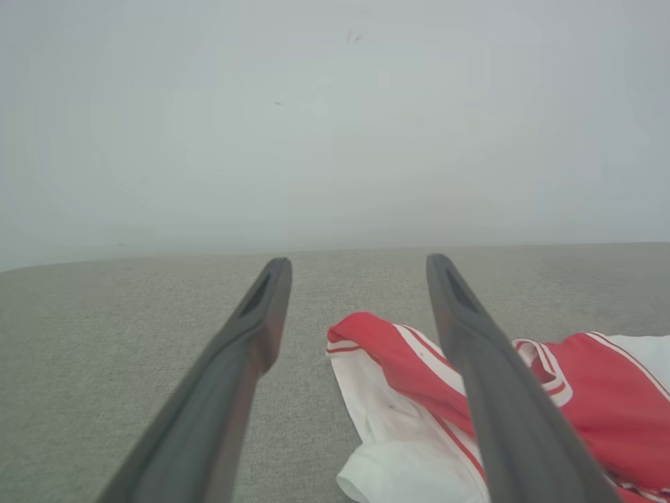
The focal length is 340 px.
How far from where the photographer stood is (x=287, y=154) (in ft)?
1.762

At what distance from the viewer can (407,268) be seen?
405 mm

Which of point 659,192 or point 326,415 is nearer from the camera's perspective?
point 326,415

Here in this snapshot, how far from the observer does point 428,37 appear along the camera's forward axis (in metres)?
0.463

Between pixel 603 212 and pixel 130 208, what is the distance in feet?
2.867

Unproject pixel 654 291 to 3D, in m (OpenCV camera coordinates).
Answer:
(0.383, 0.049, 0.360)

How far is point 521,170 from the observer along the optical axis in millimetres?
575

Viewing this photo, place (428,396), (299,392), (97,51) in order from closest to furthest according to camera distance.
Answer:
1. (428,396)
2. (299,392)
3. (97,51)

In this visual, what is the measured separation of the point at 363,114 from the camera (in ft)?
1.682

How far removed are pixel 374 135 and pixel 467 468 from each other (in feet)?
1.495

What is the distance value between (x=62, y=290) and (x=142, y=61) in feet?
0.998

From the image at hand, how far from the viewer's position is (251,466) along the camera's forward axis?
0.708ft

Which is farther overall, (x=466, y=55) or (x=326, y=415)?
(x=466, y=55)

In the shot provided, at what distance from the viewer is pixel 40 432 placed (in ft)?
0.787

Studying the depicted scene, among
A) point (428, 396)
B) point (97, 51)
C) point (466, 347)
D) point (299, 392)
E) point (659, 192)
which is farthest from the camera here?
point (659, 192)

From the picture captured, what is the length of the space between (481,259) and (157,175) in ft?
1.607

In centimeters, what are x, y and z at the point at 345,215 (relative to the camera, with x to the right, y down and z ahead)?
(1.9, -6.3, 59.8)

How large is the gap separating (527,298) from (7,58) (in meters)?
0.705

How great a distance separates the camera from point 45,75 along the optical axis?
465 millimetres

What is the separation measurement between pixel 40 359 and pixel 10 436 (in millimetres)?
71

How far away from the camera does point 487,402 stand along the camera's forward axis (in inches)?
2.46

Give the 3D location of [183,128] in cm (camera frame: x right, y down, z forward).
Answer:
(-21.8, -17.7, 51.1)

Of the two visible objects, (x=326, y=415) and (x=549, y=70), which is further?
(x=549, y=70)
